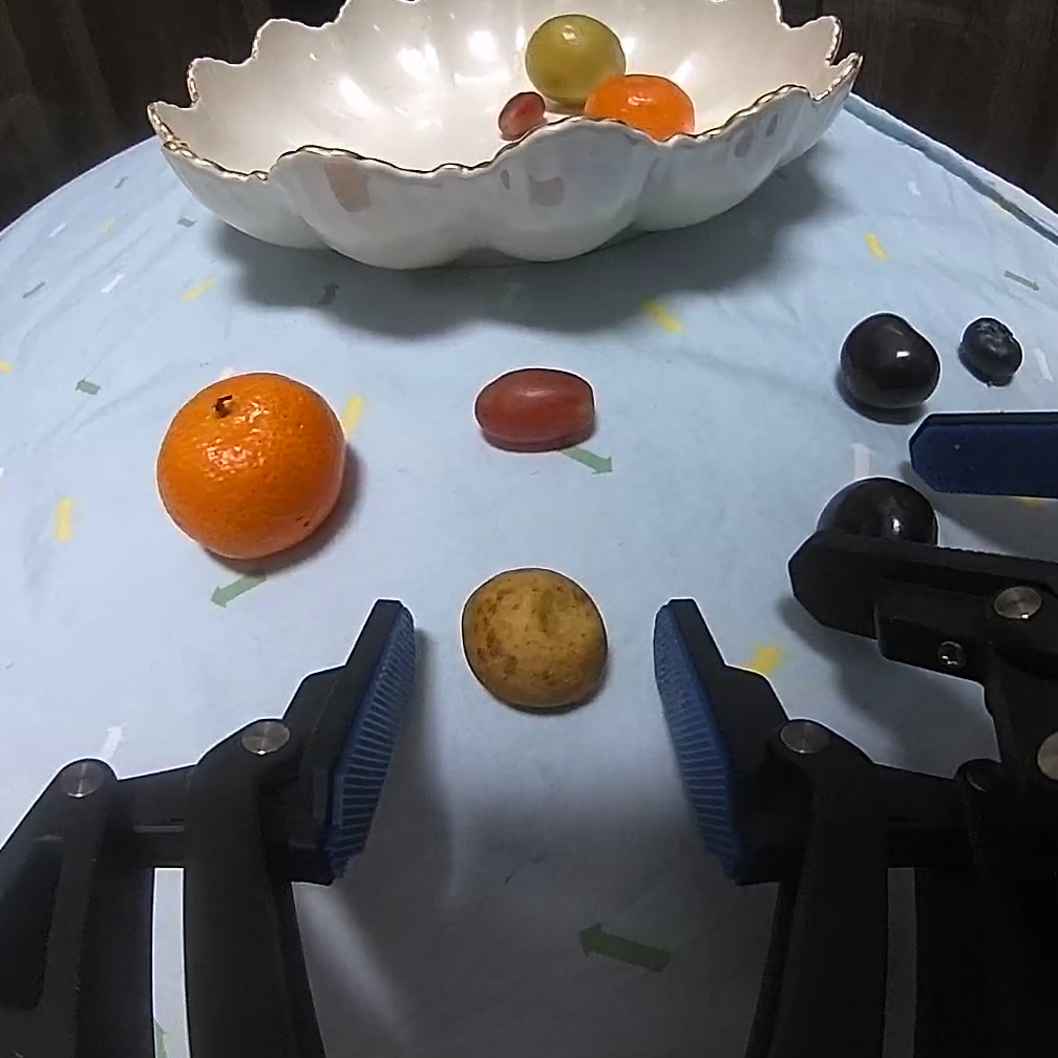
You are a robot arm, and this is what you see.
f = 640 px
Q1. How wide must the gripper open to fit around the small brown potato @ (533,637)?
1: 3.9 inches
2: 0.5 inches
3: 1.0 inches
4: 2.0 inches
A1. 3

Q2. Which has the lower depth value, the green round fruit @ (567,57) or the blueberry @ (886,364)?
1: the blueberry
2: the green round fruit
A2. 1

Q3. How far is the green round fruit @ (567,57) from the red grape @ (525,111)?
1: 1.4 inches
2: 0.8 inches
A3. 1

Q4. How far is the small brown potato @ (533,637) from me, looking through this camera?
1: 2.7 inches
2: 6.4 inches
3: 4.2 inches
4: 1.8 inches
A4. 3

